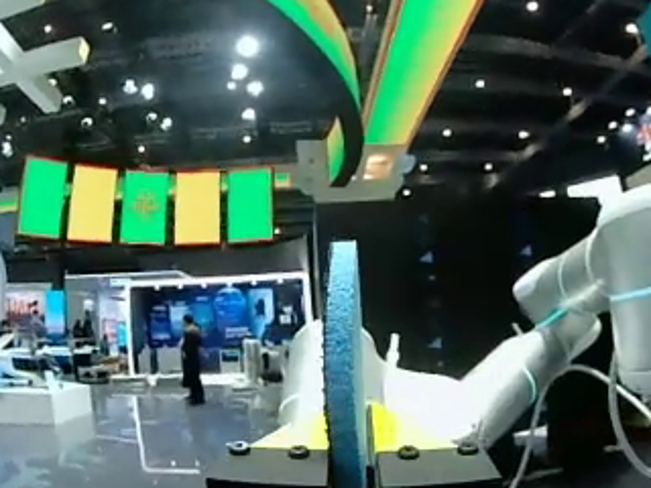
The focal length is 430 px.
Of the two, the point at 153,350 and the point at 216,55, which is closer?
the point at 216,55

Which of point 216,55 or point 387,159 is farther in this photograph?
point 387,159

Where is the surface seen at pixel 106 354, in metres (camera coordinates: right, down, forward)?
(-3.775, 1.860, 6.538)

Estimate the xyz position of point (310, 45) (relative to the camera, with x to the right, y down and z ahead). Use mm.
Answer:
(-215, -2260, 4568)

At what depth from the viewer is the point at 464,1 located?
13.878 feet

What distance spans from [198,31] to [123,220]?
11.785 ft

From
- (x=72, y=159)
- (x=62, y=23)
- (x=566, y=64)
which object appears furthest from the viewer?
(x=72, y=159)

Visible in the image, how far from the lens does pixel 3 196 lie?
6.35 metres

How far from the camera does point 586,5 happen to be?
14.491 ft

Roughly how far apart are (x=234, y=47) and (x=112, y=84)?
2092mm

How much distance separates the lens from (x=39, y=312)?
5.81 meters

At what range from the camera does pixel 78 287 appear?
642.8 centimetres

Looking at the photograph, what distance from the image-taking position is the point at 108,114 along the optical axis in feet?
20.65

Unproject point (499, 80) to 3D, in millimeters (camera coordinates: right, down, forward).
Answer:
(2707, -2628, 6103)

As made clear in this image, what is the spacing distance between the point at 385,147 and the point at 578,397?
18.285ft

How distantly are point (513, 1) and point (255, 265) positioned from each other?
18.686 feet

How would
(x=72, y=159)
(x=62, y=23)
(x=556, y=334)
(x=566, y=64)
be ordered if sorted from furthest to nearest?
(x=72, y=159)
(x=566, y=64)
(x=62, y=23)
(x=556, y=334)

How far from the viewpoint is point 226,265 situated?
721.2 centimetres

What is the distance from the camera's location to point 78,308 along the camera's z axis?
637.9 cm

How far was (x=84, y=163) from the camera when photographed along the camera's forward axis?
6737 millimetres

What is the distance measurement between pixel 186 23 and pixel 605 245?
5.71m

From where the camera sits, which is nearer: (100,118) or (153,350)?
(100,118)

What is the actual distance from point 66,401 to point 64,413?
168 millimetres
